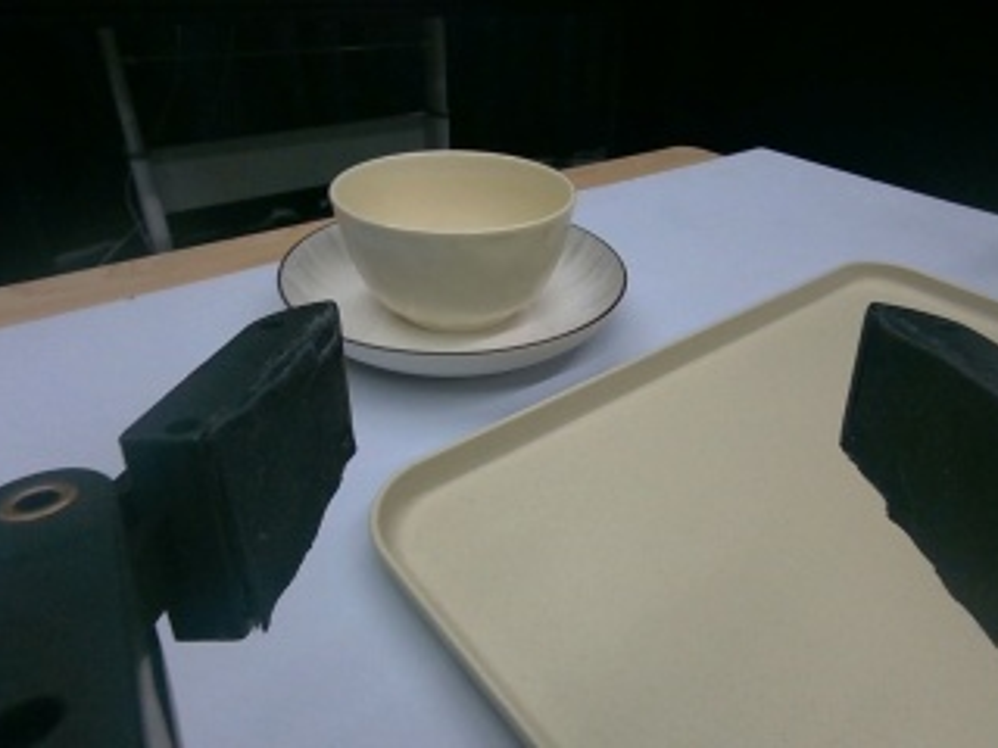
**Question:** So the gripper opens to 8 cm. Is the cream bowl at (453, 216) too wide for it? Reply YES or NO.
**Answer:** YES

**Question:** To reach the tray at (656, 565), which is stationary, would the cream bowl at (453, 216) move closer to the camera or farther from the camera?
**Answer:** closer

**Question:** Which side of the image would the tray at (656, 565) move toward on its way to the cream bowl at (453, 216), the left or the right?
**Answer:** left

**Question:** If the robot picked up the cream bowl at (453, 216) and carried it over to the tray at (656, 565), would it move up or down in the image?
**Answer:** down

